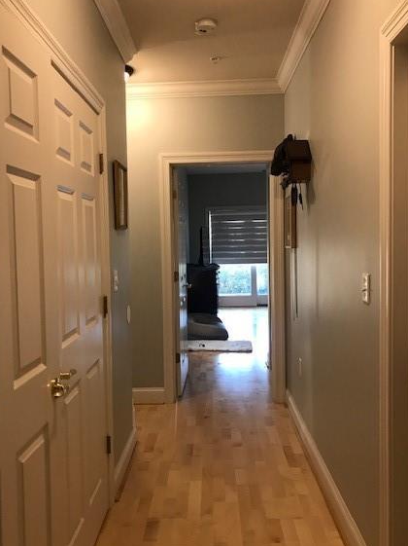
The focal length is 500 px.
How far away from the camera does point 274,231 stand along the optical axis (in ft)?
13.4

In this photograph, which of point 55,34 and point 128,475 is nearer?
point 55,34

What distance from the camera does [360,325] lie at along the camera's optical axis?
1.97 m

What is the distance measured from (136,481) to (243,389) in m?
1.84

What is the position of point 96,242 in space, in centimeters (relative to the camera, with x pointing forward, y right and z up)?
(237, -51, 14)

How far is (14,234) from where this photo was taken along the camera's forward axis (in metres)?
1.35

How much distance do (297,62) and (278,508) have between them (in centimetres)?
267

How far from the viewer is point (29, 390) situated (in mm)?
1451

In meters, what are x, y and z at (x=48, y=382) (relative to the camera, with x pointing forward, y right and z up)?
(1.61, -0.50, -0.35)

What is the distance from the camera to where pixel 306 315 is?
3155 millimetres

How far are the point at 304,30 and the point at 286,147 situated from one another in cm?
66

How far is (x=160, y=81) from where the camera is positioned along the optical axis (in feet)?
12.6

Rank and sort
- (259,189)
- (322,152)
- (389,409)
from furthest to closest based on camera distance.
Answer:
(259,189) → (322,152) → (389,409)

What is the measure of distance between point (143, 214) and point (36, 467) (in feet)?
9.14

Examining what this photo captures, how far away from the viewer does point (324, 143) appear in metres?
2.55

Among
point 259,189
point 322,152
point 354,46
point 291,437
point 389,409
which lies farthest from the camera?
point 259,189

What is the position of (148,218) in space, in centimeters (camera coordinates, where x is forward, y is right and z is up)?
(408, -46, 45)

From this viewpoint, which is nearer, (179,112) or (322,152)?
(322,152)

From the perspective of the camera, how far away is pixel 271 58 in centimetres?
346

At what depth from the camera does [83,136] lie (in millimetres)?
2140

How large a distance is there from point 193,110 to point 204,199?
5211 mm

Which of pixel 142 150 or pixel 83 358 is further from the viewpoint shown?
pixel 142 150

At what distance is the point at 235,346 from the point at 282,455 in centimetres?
303
